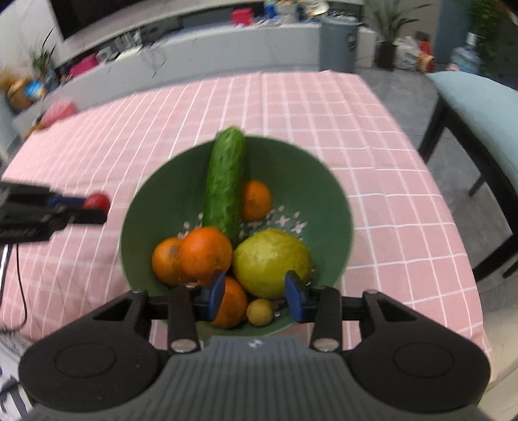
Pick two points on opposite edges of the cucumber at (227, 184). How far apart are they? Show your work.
Real span ~ 3.7 cm
Edges: (206, 182), (244, 186)
Span in pixels = sqrt((244 - 206)**2 + (186 - 182)**2) = 38 px
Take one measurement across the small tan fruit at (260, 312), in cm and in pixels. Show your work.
Real span ~ 2.2 cm
Edges: (246, 317), (273, 308)
Span in pixels = sqrt((273 - 246)**2 + (317 - 308)**2) = 28 px
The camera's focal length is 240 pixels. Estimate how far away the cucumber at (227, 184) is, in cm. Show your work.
Depth = focal length * real span / span in pixels = 240 * 3.7 / 38 = 23.4 cm
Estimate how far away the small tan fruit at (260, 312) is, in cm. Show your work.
Depth = focal length * real span / span in pixels = 240 * 2.2 / 28 = 18.9 cm
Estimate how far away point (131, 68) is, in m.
1.339
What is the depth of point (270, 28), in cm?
120.7
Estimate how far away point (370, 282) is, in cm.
22.2
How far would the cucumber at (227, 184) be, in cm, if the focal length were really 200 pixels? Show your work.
Depth = focal length * real span / span in pixels = 200 * 3.7 / 38 = 19.5 cm
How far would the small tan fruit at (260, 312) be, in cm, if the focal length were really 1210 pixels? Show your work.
Depth = focal length * real span / span in pixels = 1210 * 2.2 / 28 = 95.1 cm
